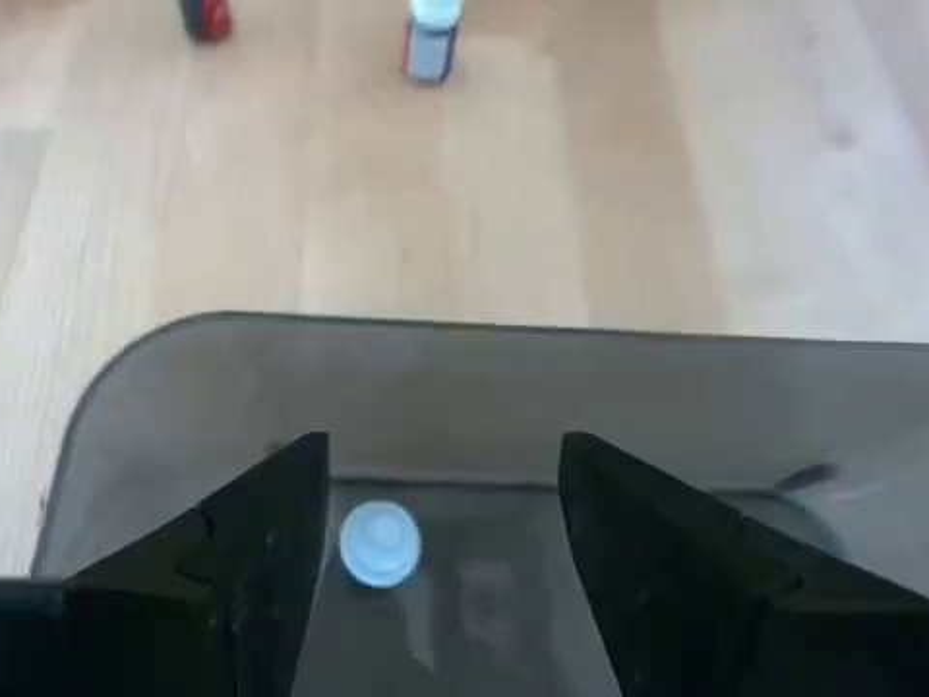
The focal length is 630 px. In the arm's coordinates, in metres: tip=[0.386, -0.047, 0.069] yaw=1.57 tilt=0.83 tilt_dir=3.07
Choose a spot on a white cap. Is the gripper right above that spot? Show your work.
White cap: pixel (378, 546)
Spot straight below the gripper: (414, 507)
Offset right in the picture ≈ -0.008 m
Offset up in the picture ≈ -0.008 m
Picture right, in the arm's axes = (cos(yaw), sin(yaw)) = (cos(1.57), sin(1.57)) = (0.001, 1.000)
Picture up, in the arm's axes = (-sin(yaw), cos(yaw)) = (-1.000, 0.001)
Move = offset right · picture right + offset up · picture up = -0.008 · (0.001, 1.000) + (-0.008) · (-1.000, 0.001) = (0.008, -0.008) m
New position = tip + move = (0.386, -0.047) + (0.008, -0.008) = (0.394, -0.055) m
Distance to move = √(0.008² + (-0.008)²) = 0.011 m
Lined up (within 0.02 m)? 0.011 < 0.02, so yes
